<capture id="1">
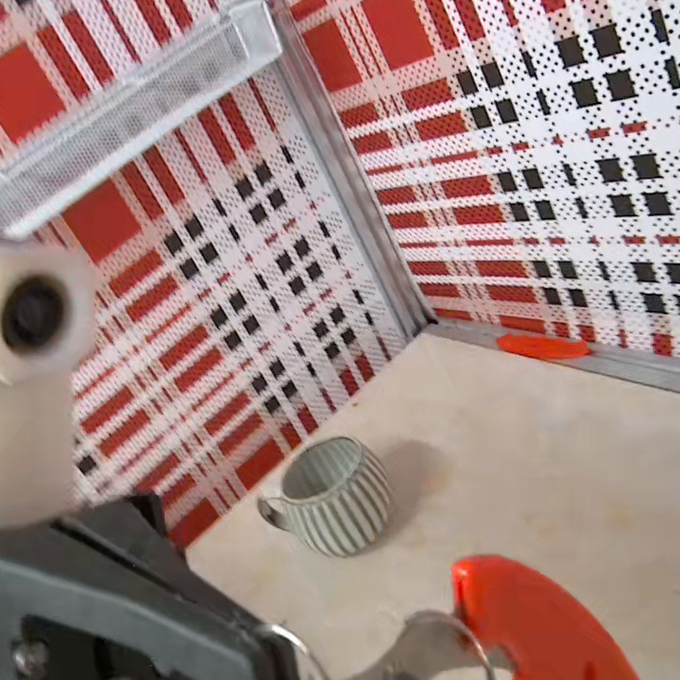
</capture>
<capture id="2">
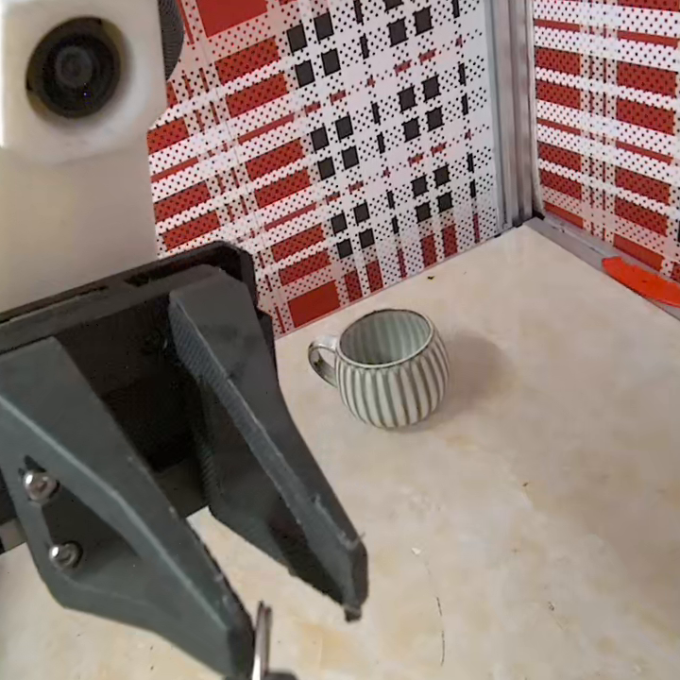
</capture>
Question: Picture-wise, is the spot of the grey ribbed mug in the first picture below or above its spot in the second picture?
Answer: Below

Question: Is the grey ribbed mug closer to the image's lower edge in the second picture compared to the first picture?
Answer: No

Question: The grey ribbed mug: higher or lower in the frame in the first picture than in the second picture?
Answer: Lower

